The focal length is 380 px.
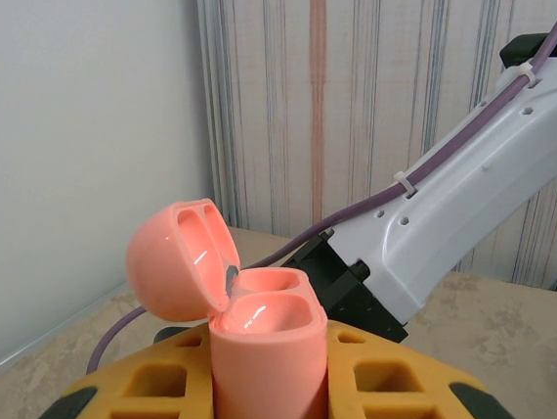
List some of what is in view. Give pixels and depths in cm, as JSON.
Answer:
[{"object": "coral charging case", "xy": [270, 359], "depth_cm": 6.0}]

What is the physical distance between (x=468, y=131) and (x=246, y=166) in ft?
2.409

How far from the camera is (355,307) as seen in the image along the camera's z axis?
8.59 inches

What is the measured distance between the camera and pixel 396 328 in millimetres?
230

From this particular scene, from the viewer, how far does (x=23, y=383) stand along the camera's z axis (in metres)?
0.499

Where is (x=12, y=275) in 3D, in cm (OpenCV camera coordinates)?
(-43.6, 10.8, 60.6)

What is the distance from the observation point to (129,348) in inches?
21.96

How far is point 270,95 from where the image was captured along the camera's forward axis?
0.850 metres

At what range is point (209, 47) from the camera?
2.800 ft

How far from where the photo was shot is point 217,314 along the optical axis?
66 mm

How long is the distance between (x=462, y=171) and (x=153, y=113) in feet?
2.385

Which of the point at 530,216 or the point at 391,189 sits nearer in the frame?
the point at 391,189

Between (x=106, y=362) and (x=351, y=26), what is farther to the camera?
(x=351, y=26)

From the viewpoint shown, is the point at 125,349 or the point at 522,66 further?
the point at 125,349

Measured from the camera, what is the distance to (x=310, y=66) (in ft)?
2.585

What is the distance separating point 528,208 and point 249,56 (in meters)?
0.632

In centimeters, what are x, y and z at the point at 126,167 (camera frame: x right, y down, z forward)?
(-31.5, -8.6, 77.6)

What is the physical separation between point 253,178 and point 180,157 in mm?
186
